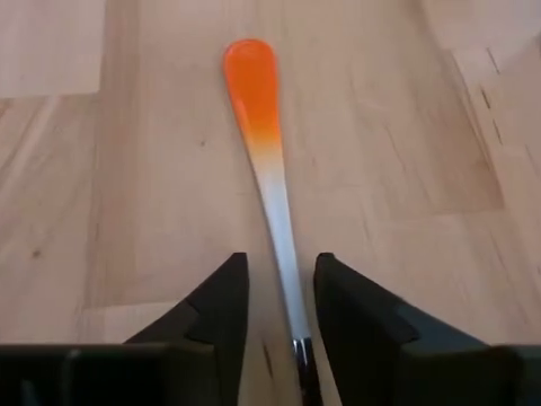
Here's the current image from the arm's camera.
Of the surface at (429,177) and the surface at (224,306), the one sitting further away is the surface at (429,177).
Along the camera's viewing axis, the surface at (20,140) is 11.9 centimetres out.
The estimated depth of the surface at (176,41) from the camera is 14.2 centimetres.
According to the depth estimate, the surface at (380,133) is 13.5 centimetres from the camera.
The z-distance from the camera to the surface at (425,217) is 12.5 centimetres.
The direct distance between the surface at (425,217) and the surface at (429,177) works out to 1.5 centimetres.
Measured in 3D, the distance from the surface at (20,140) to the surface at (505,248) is 16.6 centimetres.
